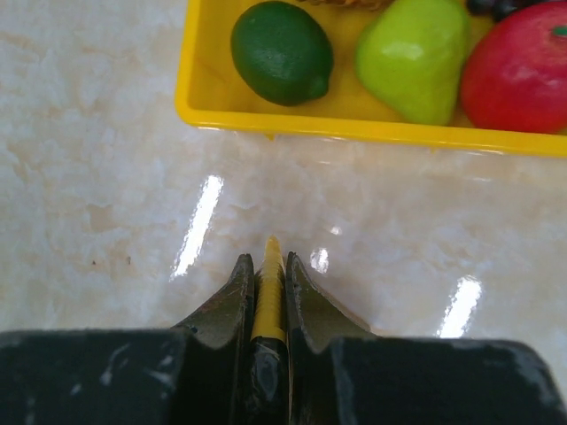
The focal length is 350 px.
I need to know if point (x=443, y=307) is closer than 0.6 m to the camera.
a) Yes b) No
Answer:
a)
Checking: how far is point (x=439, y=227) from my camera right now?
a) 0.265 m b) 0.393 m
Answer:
a)
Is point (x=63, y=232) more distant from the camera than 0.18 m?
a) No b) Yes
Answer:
b)
